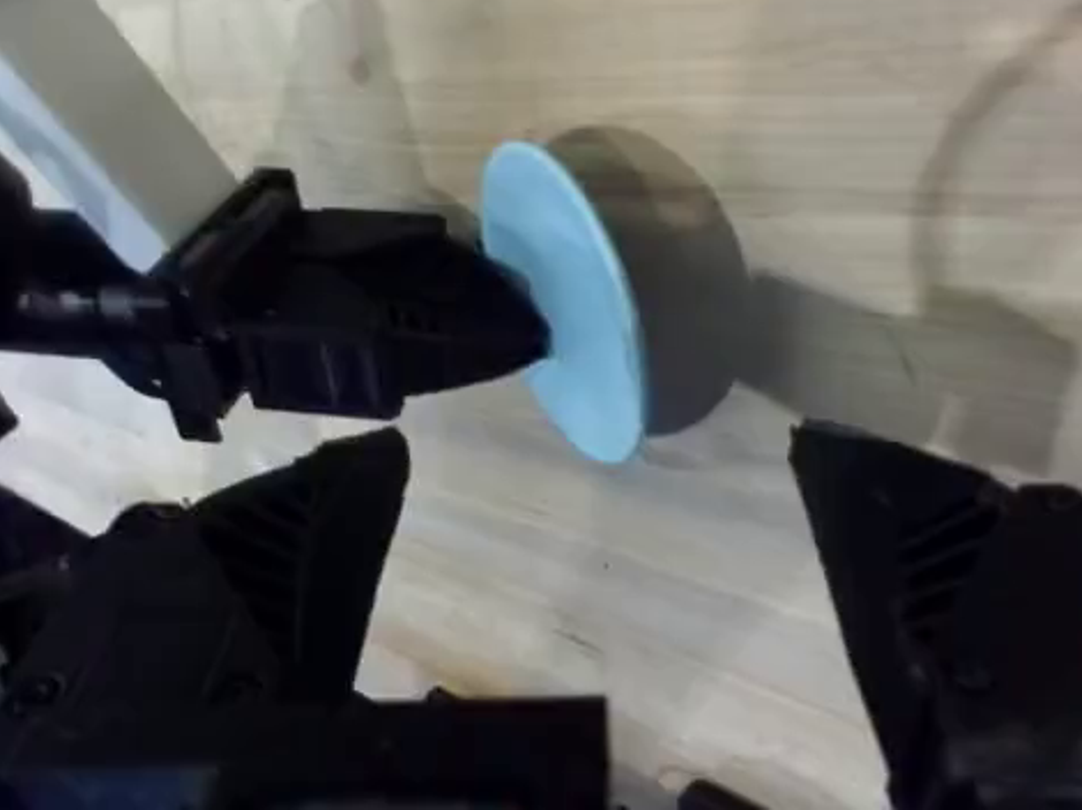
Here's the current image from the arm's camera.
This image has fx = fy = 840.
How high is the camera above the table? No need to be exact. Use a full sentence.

The camera is 244 mm above the table.

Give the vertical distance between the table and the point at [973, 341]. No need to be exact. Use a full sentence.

Measured up from the table, the point at [973, 341] is at 0 mm.

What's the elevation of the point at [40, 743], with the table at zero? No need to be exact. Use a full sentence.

The point at [40, 743] is 227 mm above the table.

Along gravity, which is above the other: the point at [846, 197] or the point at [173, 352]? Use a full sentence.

The one that's higher is the point at [173, 352].

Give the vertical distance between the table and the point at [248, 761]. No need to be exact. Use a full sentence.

Measured up from the table, the point at [248, 761] is at 217 mm.

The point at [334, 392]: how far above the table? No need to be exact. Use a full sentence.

Relative to the table, the height of the point at [334, 392] is 84 mm.

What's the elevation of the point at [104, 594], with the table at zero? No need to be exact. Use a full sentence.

Measured up from the table, the point at [104, 594] is at 213 mm.

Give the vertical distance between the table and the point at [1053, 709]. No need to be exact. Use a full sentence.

Relative to the table, the height of the point at [1053, 709] is 166 mm.

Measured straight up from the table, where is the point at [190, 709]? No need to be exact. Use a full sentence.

Measured up from the table, the point at [190, 709] is at 216 mm.

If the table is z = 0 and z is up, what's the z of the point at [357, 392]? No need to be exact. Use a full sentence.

Relative to the table, the height of the point at [357, 392] is 80 mm.

